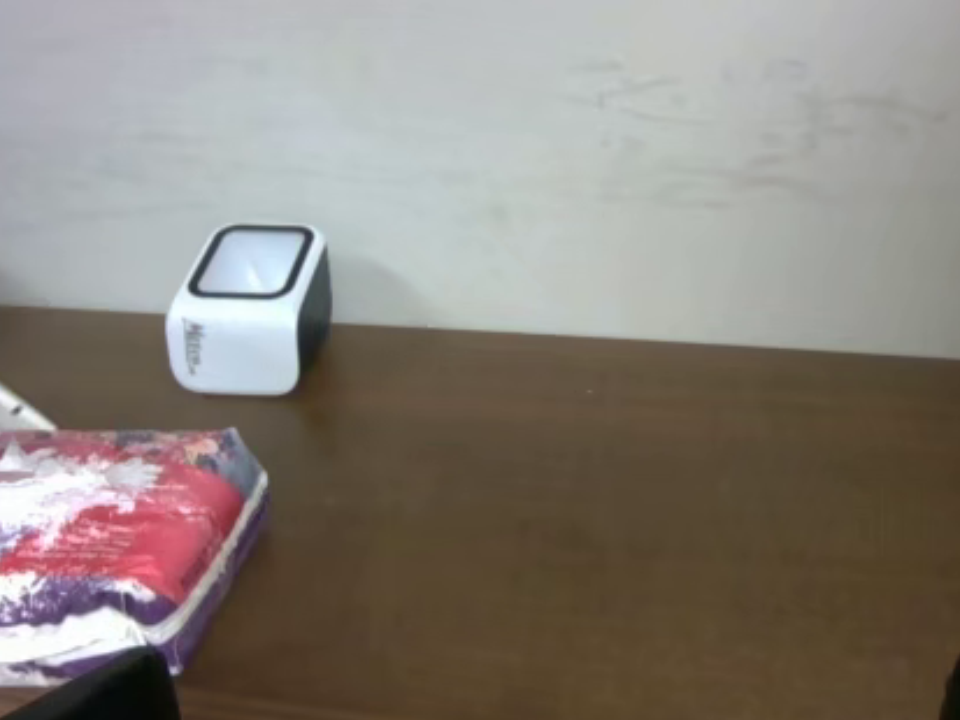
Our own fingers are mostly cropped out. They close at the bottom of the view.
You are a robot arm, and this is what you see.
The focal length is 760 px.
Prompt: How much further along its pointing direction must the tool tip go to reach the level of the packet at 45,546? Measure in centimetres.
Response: 16.6

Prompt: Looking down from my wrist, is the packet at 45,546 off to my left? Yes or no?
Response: yes

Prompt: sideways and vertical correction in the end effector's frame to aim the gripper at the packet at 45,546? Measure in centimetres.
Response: left: 19.4, then down: 9.4

